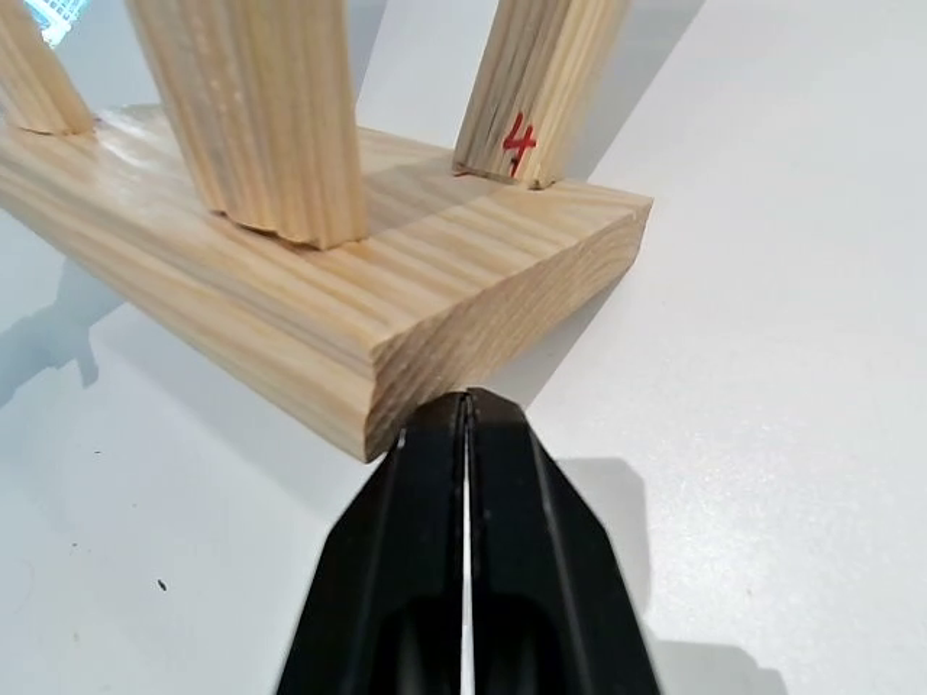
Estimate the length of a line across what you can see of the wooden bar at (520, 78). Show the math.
Actual span: about 3.7 cm
Endpoints: (481, 66), (588, 99)
Apparent span = sqrt((588 - 481)^2 + (99 - 66)^2) = 112 px
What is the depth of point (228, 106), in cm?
8.3
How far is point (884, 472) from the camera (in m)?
0.12
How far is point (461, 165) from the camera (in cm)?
16.0
